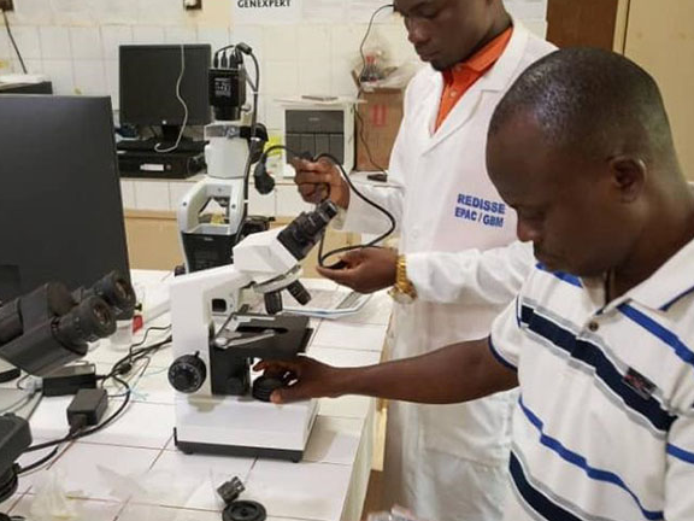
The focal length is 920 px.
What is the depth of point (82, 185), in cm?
113.6
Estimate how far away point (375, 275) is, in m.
1.317
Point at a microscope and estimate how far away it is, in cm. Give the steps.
Pixel: (223, 171)
Endpoints: (216, 309), (240, 44)
Size in the image = √((240 − 216)² + (309 − 44)²) = 266 px
Real size ≈ 40.8 cm
Distance from the camera = focal length × real size / size in the image = 920 × 40.8 / 266 = 141.1 cm
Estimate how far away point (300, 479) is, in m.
1.112
